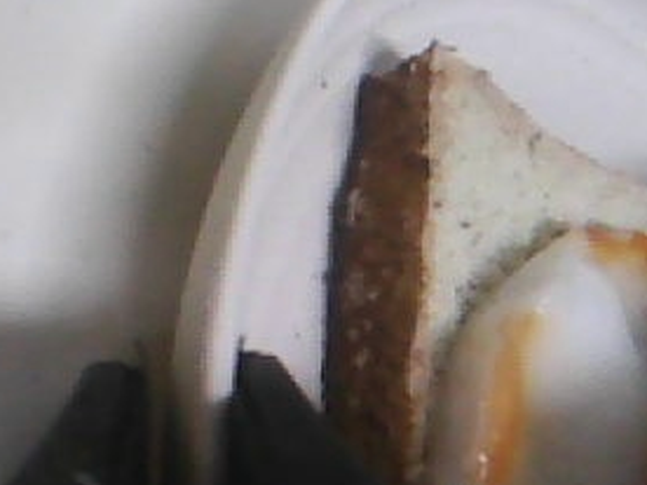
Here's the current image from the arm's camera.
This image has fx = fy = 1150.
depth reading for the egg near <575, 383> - 16 cm
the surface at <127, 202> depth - 14 cm
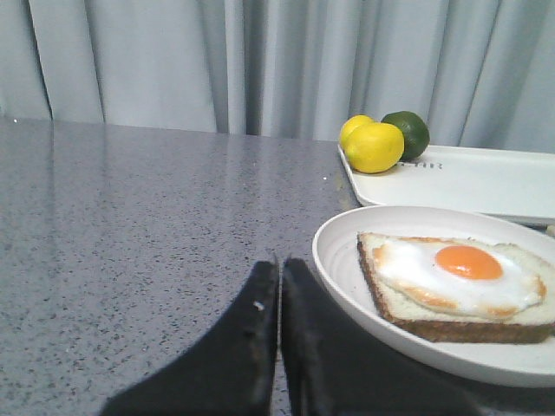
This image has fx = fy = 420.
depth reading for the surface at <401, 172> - 55 cm
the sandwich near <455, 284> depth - 26 cm
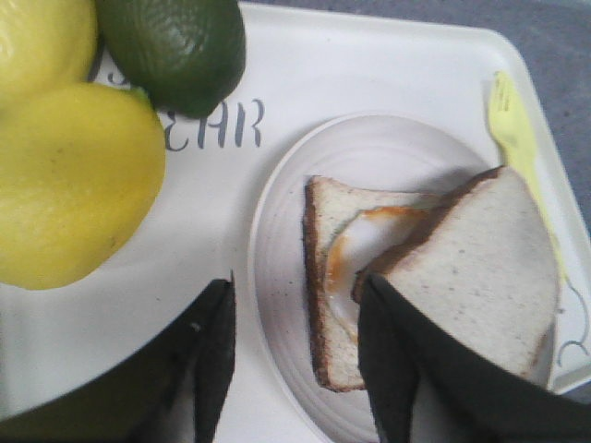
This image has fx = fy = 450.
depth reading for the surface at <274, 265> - 24 cm
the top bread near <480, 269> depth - 23 cm
